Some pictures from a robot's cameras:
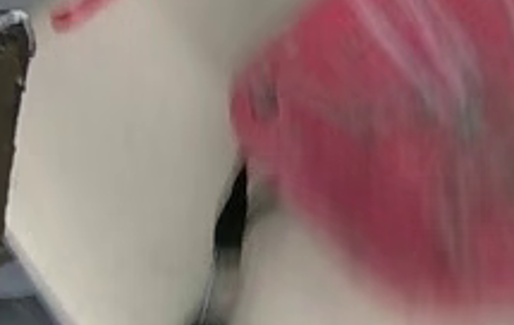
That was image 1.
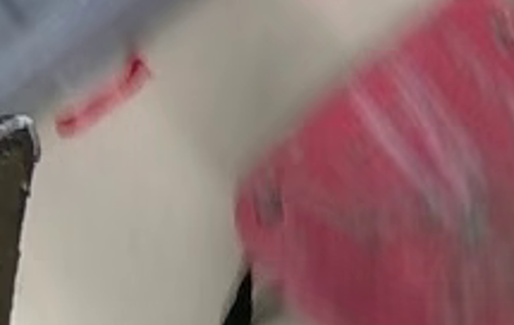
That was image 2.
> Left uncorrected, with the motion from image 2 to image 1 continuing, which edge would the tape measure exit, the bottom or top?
top
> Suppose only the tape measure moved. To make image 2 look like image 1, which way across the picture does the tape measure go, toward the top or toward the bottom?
toward the top
